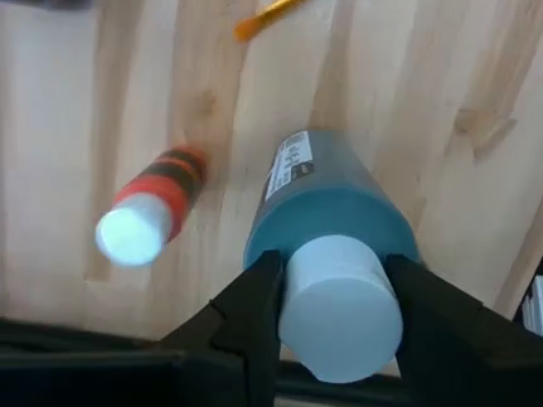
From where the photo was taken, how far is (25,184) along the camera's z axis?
270 millimetres

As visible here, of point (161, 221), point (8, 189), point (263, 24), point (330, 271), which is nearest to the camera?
point (330, 271)

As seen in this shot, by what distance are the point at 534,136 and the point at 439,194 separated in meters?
0.070

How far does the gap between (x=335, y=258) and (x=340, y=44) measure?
180 mm

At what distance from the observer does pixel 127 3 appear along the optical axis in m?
0.230

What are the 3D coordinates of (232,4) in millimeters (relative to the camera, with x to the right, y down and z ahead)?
(-22, -112, 228)

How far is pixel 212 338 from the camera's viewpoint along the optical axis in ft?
0.209

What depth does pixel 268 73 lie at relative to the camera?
241mm

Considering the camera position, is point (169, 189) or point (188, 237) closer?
point (169, 189)

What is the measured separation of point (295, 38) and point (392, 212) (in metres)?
0.162

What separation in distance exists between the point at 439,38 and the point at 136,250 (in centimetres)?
20.1

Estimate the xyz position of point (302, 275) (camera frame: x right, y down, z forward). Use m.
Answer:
(0.007, 0.015, 0.088)

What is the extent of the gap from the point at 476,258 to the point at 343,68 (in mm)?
165

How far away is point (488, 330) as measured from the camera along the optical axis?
0.063 metres

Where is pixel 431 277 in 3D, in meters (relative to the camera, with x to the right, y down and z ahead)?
(0.035, 0.016, 0.087)

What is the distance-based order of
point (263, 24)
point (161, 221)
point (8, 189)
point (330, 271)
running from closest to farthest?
point (330, 271), point (161, 221), point (263, 24), point (8, 189)

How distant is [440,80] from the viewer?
0.786 ft

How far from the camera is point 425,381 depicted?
7.7 cm

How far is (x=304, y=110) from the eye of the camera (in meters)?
0.248

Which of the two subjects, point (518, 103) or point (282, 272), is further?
point (518, 103)

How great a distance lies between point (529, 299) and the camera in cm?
28.9

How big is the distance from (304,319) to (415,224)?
21.1 cm

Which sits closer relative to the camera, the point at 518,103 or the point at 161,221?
the point at 161,221
